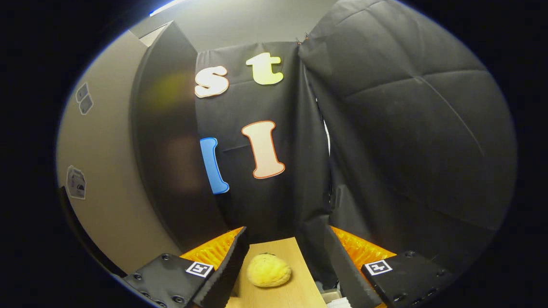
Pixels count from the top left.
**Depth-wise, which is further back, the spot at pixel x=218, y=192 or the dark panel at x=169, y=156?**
The more distant is the spot at pixel x=218, y=192.

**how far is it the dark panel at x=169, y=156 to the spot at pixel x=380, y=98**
Around 60.4 cm, point to point.

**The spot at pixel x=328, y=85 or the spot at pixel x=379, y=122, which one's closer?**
I'd say the spot at pixel x=379, y=122.

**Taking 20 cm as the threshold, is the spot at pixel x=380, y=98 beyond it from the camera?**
Yes.

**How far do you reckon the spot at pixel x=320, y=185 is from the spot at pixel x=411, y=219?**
About 54.1 cm.

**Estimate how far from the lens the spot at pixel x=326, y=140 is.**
79.3 cm.

